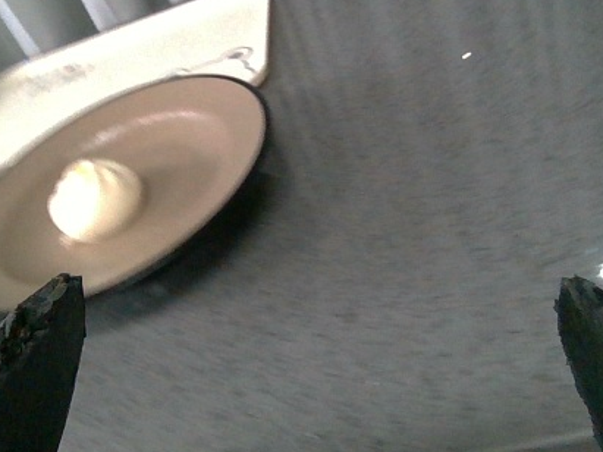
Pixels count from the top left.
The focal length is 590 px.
(1) In order to align with the bun at (93, 197), should the arm translate left or right?
Solution: Compared with the jaws, the bun at (93, 197) is off to the left.
(2) Can you see if the plate at (184, 154) is left of the fingertips? Reply YES or NO.
Solution: YES.
(3) how far ahead along the gripper direction is the plate at (184, 154)
Solution: The approach-axis offset between the TCP and the plate at (184, 154) is 27.7 cm.
